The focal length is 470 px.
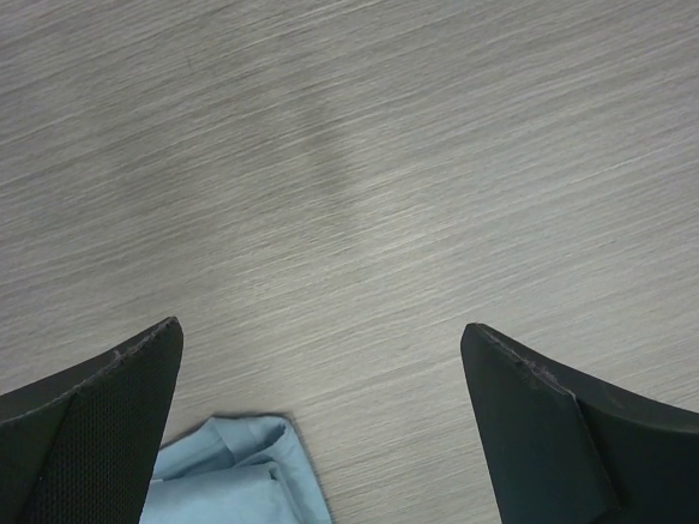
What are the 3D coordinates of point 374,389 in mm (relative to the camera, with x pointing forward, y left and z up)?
(374, -20, -101)

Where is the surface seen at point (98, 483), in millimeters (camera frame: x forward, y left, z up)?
(91, 50, -44)

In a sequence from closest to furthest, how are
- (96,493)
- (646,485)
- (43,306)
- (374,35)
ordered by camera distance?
(646,485) → (96,493) → (374,35) → (43,306)

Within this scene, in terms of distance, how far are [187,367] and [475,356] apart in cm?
28.0

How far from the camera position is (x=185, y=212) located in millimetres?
332

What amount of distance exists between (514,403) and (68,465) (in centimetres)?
9.3

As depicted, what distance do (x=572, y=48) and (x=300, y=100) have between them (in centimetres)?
18.7

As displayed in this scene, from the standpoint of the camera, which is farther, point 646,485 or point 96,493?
point 96,493

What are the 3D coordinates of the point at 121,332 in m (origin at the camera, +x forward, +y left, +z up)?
(0.350, 0.173, -0.054)

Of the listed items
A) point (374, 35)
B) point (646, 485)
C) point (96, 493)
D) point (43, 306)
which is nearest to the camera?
point (646, 485)

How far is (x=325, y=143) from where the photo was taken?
327mm

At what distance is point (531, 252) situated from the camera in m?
0.35

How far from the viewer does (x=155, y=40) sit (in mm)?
305

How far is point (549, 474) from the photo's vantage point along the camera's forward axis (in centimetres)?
9.3

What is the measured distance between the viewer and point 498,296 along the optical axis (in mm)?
362

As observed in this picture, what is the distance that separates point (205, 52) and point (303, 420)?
0.28 meters

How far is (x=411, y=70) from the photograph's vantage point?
1.048 ft

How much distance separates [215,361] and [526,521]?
0.30 metres

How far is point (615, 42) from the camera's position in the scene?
323mm

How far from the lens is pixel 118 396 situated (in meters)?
0.10

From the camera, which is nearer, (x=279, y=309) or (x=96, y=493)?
(x=96, y=493)

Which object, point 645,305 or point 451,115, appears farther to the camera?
point 645,305
